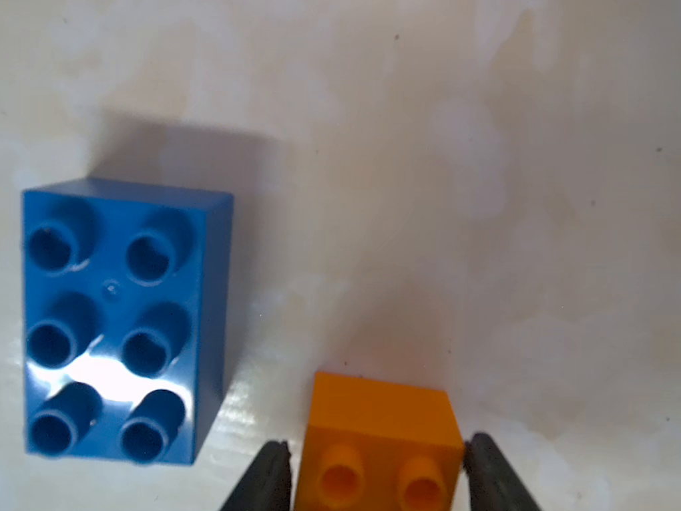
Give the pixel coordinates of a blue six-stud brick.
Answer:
(120, 322)

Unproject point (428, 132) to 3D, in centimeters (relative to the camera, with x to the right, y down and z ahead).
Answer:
(2.0, -2.6, 10.0)

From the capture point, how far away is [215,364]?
0.10 m

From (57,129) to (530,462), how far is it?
0.443ft

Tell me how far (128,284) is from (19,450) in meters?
0.06

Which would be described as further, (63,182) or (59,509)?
(59,509)

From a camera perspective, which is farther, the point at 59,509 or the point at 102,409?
the point at 59,509

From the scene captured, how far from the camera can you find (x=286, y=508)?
0.318 feet

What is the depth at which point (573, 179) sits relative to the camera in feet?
0.33

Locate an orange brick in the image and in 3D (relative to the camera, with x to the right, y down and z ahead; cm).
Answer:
(378,414), at (0.8, 3.0, 9.7)

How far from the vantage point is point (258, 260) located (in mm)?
108

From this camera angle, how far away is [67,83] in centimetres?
10.0

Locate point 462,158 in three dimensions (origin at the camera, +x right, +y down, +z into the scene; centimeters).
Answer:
(2.8, -2.1, 10.1)

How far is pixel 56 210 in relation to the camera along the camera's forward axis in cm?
8.6

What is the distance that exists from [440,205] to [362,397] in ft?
0.14

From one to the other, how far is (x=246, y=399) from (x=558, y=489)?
3.28 inches

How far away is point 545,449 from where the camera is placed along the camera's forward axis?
0.12m

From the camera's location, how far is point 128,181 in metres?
0.10
